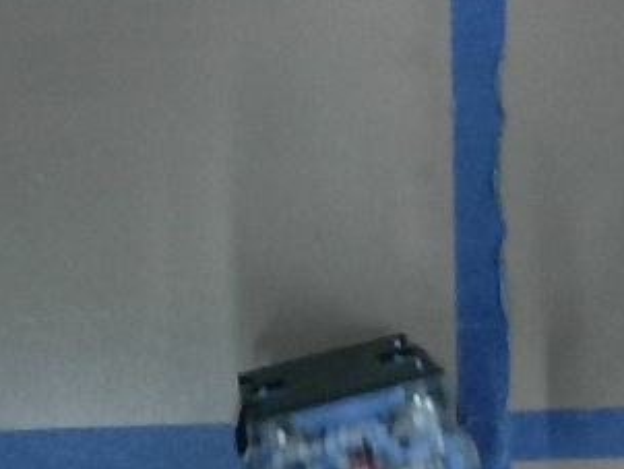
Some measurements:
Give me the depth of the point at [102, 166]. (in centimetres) Approximately 18 cm.
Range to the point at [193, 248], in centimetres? Around 18 cm.
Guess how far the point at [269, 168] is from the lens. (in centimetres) That's 18 cm.
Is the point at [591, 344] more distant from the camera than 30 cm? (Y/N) N
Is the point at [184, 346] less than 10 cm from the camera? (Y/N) N
